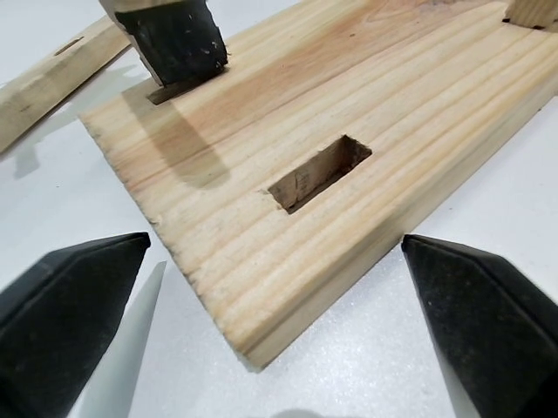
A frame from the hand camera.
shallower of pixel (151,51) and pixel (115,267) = pixel (115,267)
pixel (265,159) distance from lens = 95 millimeters
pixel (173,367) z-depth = 88 millimeters
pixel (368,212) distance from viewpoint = 78 millimeters
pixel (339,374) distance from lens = 82 millimeters
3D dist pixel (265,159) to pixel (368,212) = 41 millimeters
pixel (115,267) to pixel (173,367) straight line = 38 millimeters
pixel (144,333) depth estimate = 97 millimeters
